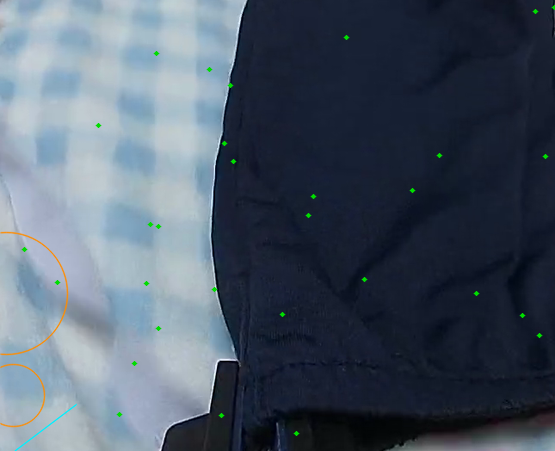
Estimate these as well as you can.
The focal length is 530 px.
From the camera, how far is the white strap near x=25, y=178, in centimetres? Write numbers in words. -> fifteen centimetres
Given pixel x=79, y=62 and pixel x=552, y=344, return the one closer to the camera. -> pixel x=552, y=344
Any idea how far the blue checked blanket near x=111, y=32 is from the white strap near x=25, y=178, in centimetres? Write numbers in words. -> nine centimetres
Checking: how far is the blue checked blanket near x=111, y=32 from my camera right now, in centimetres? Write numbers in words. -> twenty-one centimetres
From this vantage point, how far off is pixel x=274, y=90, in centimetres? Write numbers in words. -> eighteen centimetres
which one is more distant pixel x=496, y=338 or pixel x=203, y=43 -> pixel x=203, y=43
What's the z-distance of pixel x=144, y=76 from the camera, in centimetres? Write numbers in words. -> twenty centimetres
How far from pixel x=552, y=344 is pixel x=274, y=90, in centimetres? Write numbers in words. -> thirteen centimetres
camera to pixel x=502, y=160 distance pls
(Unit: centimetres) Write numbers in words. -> eighteen centimetres
